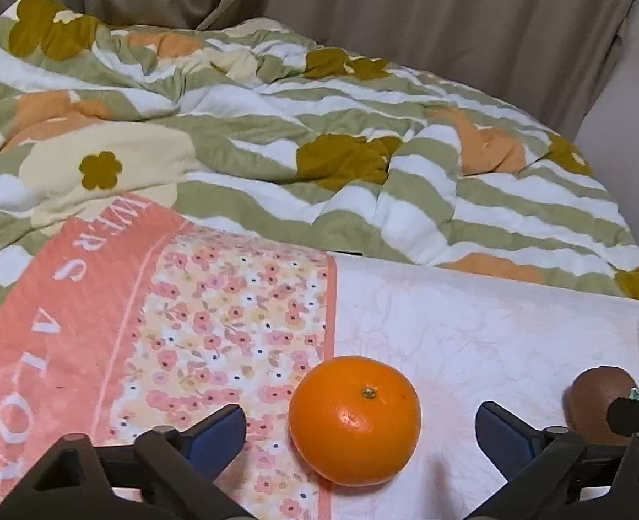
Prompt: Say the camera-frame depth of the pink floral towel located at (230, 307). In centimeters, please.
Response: 22.4 cm

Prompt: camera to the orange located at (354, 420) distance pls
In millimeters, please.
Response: 150 mm

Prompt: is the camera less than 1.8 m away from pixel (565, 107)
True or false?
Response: true

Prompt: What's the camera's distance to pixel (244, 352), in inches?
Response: 8.2 in

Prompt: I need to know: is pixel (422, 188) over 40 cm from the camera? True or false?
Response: true

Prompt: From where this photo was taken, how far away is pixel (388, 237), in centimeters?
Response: 52.3 cm

